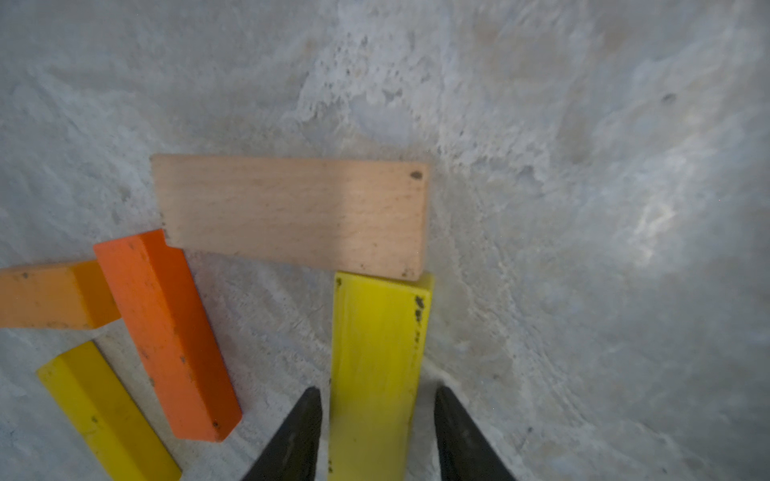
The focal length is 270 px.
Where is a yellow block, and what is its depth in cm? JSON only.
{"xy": [78, 378], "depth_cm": 13.6}
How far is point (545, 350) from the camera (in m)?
0.08
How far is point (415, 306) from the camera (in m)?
0.08
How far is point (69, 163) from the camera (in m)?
0.12
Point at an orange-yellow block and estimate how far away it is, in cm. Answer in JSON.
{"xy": [145, 267], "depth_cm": 10.0}
